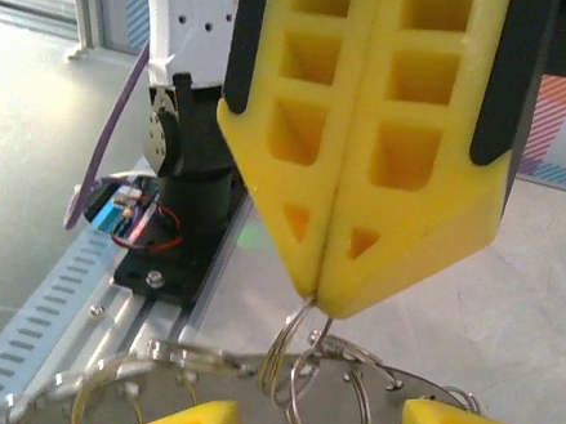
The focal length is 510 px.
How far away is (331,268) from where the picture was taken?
0.269 ft

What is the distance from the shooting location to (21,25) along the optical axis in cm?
74.2

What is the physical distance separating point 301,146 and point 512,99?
0.036 m

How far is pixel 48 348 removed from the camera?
359 millimetres

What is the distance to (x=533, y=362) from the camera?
0.407 meters

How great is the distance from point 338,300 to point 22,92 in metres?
0.631

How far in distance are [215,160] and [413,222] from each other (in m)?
0.330

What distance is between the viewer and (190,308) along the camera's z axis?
0.404 metres

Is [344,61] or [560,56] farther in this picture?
[560,56]

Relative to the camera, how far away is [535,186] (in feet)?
2.044

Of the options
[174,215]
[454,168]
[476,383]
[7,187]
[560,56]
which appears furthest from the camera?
[7,187]

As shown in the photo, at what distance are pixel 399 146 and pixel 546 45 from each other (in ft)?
0.084

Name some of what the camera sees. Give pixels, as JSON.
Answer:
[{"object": "loose split ring", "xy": [329, 407]}]

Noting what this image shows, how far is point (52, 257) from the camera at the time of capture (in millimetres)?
424

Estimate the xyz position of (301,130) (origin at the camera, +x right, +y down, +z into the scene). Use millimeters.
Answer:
(3, -14, 89)

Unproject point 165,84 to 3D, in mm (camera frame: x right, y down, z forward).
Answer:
(-82, -89, 366)

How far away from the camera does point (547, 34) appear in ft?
0.234

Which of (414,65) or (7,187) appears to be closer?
(414,65)
